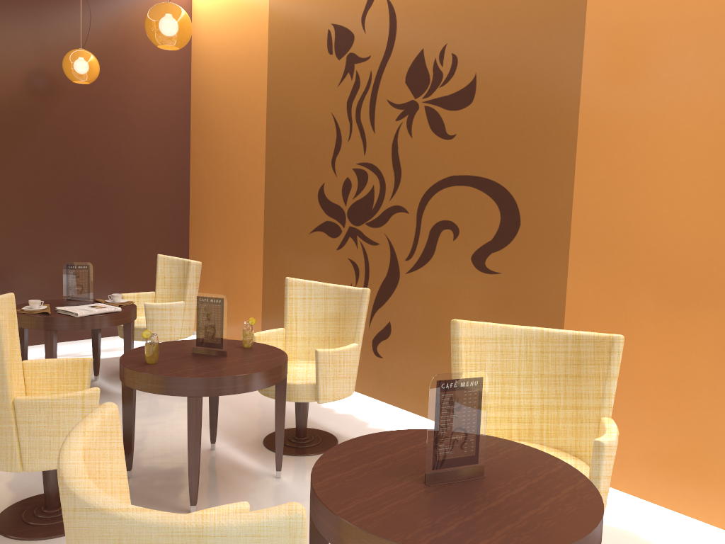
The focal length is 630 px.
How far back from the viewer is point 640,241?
10.2 feet

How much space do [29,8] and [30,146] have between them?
1214mm

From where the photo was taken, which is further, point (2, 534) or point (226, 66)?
point (226, 66)

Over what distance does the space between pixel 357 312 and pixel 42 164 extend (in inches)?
145

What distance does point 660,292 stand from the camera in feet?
10.0

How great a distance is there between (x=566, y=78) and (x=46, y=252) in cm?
488

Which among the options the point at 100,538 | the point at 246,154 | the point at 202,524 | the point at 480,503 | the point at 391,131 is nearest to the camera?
the point at 202,524

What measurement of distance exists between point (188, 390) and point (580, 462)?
1780 mm

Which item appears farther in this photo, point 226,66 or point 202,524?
point 226,66

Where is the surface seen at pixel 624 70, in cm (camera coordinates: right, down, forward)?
(131, -101, 315)

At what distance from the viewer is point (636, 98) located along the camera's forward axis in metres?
3.11

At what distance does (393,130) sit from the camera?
14.5ft

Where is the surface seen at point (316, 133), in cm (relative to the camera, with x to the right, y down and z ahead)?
(-37, -112, 508)

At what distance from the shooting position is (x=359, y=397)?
4968mm

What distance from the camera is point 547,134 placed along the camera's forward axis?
11.4 ft

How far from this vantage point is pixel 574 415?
276cm

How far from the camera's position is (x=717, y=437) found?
2.88 meters

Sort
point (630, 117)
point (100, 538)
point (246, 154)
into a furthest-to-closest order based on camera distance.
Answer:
point (246, 154) → point (630, 117) → point (100, 538)

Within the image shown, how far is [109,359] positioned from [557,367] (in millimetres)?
4506

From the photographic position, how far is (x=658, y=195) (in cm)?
304

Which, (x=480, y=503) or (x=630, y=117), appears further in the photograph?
(x=630, y=117)

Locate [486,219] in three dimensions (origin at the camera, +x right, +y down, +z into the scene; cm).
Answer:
(75, -32, 383)

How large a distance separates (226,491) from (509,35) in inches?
118
